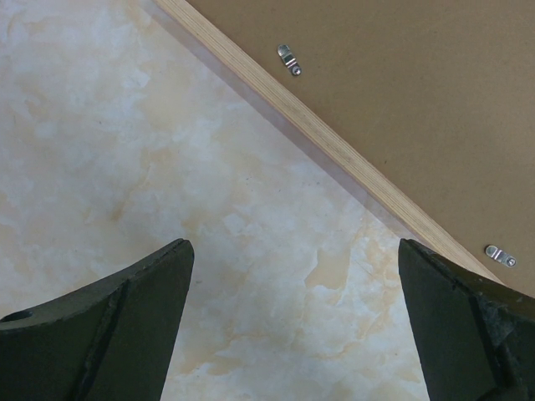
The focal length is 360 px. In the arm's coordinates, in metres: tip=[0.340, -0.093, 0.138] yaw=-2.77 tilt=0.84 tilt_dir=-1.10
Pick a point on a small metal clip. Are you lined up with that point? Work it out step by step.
Small metal clip: at (284, 52)
Spot straight below the gripper: (311, 221)
Gap right in the picture ≈ -0.019 m
Gap up in the picture ≈ 0.122 m
Picture right, in the arm's axes = (cos(yaw), sin(yaw)) = (cos(-2.77), sin(-2.77)) = (-0.932, -0.363)
Picture up, in the arm's axes = (-sin(yaw), cos(yaw)) = (0.363, -0.932)
Move = gap right × picture right + gap up × picture up = -0.019 × (-0.932, -0.363) + 0.122 × (0.363, -0.932) = (0.062, -0.107) m
Target = tip + move = (0.340, -0.093) + (0.062, -0.107) = (0.402, -0.200) m
Length of the move = √(0.062² + (-0.107)²) = 0.124 m
Lined up (within 0.02 m)? 0.124 ≥ 0.02, so no
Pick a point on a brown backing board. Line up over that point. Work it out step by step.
Brown backing board: at (479, 93)
Spot straight below the gripper: (311, 221)
Gap right in the picture ≈ 0.118 m
Gap up in the picture ≈ 0.091 m
Picture right, in the arm's axes = (cos(yaw), sin(yaw)) = (cos(-2.77), sin(-2.77)) = (-0.932, -0.363)
Picture up, in the arm's axes = (-sin(yaw), cos(yaw)) = (0.363, -0.932)
Move = gap right × picture right + gap up × picture up = 0.118 × (-0.932, -0.363) + 0.091 × (0.363, -0.932) = (-0.077, -0.128) m
Target = tip + move = (0.340, -0.093) + (-0.077, -0.128) = (0.263, -0.221) m
Length of the move = √((-0.077)² + (-0.128)²) = 0.149 m
Lined up already (within 0.02 m)? 0.149 ≥ 0.02, so no
